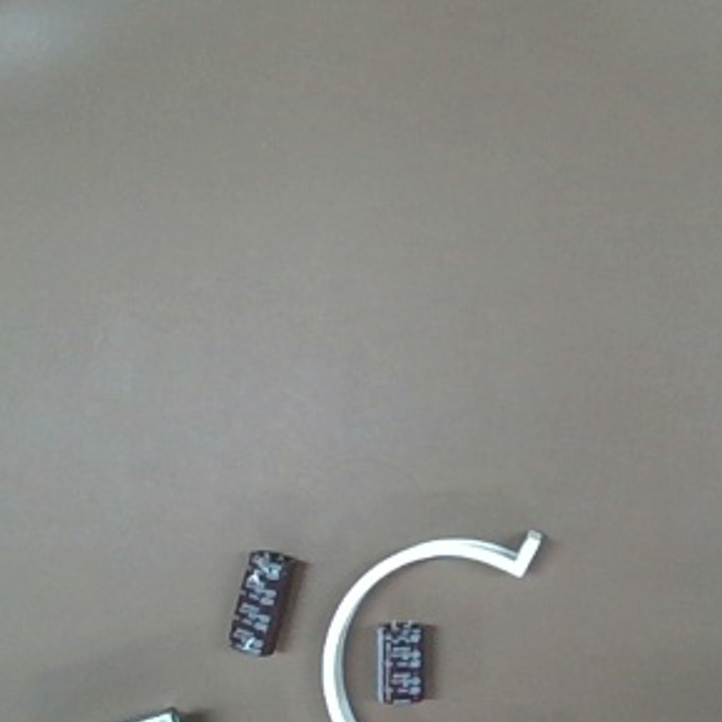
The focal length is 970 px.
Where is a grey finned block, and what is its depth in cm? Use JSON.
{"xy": [270, 571], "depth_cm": 60.1}
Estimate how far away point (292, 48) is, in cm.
62.1
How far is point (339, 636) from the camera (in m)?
0.60
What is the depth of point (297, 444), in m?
0.62
